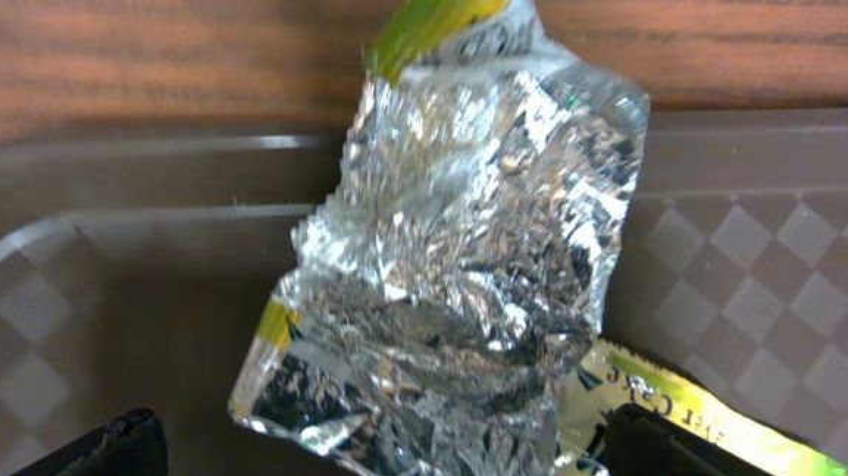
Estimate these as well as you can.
Depth-wise, along the approach, the brown serving tray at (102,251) lies in front of the fingers by 0.030 metres.
In the end effector frame, the vertical misalignment between the approach axis and the brown serving tray is 0.026 metres up.
Compared with the fingertips, the brown serving tray sits off to the side by 0.065 metres to the left.
